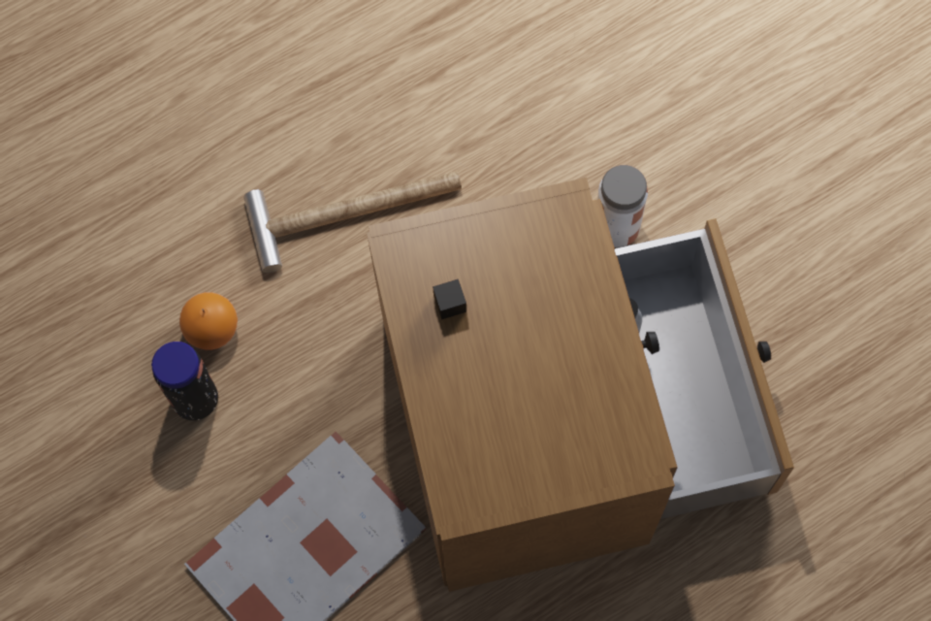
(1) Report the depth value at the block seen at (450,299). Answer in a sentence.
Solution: Looking through the camera, the block seen at (450,299) is about 1.79 meters away.
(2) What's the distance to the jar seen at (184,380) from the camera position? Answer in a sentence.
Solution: The photo places the jar seen at (184,380) at a depth of 1.95 meters.
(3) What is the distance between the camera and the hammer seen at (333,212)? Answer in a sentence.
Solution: Measured from the camera, the hammer seen at (333,212) is 2.16 meters away.
